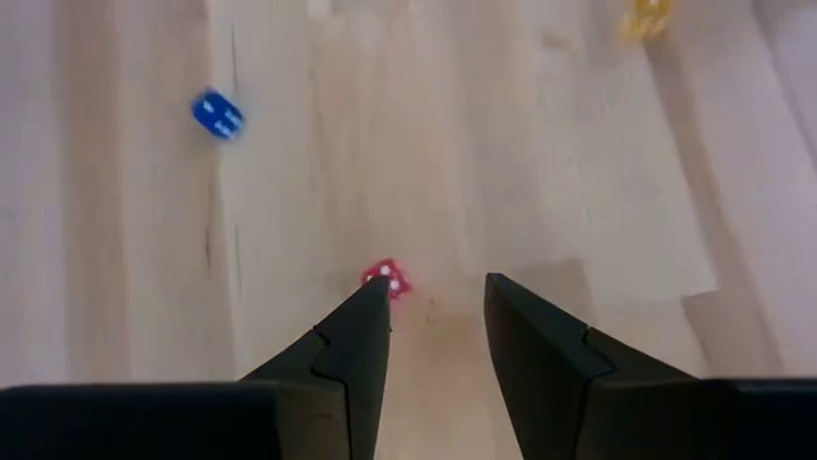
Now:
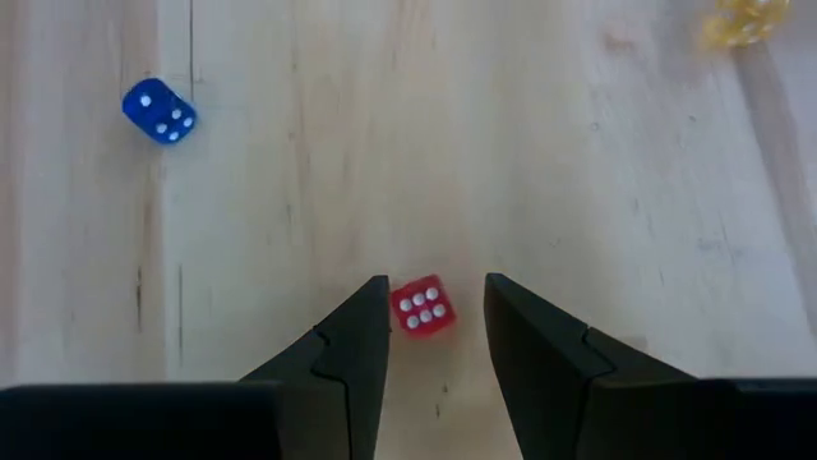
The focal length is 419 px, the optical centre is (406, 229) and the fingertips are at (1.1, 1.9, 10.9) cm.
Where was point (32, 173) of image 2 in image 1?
[128, 165]
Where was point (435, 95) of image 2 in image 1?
[418, 90]
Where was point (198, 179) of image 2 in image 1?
[246, 163]
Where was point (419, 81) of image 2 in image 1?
[406, 79]
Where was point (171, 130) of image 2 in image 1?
[224, 127]
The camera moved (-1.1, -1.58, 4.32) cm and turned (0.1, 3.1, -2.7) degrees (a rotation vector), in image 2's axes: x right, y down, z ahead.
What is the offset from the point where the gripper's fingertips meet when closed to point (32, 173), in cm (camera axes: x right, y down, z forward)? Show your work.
In image 1: (128, 165)
Lens distortion: small
Corrected for the turn = (128, 165) rotated by (-0.1, -3.1, 2.7) degrees = (98, 149)
Shift in x = 98 - 32 = 66 px
Pixels from centre = 98 - 406 = -308 px
Depth = (focal length * move right - pixels from centre * move ahead) / shift = (419 * (-1.1) - (-308) * 4.32) / 66 = (-460.9 - (-1330.56)) / 66 = 869.66 / 66 = 13.2 cm
Right of the camera ~ -12.0 cm
Down from the camera ~ -1.8 cm
From the fingertips = (right, down, depth) - fingertips = (-12.0, -1.8, 13.2) - (1.1, 1.9, 10.9) = (-13.1, -3.7, 2.3) cm
Would closing now pinch that exact spot? no
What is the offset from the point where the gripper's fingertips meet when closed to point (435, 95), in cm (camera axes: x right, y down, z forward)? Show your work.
In image 1: (418, 90)
Lens distortion: small
Corrected for the turn = (418, 90) rotated by (-0.1, -3.1, 2.7) degrees = (402, 91)
Shift in x = 402 - 435 = -33 px
Pixels from centre = 402 - 406 = -4 px
Depth = (focal length * move right - pixels from centre * move ahead) / shift = (419 * (-1.1) - (-4) * 4.32) / (-33) = (-460.9 - (-17.28)) / (-33) = -443.62 / (-33) = 13.4 cm
Right of the camera = (x - centre x) * depth / focal length = (435 - 406) * 13.4 / 419 = 0.9 cm
Down from the camera = (y - centre y) * depth / focal length = (95 - 229) * 13.4 / 419 = -4.3 cm
From the fingertips = (right, down, depth) - fingertips = (0.9, -4.3, 13.4) - (1.1, 1.9, 10.9) = (-0.2, -6.2, 2.5) cm
Would closing now pinch that exact spot? no
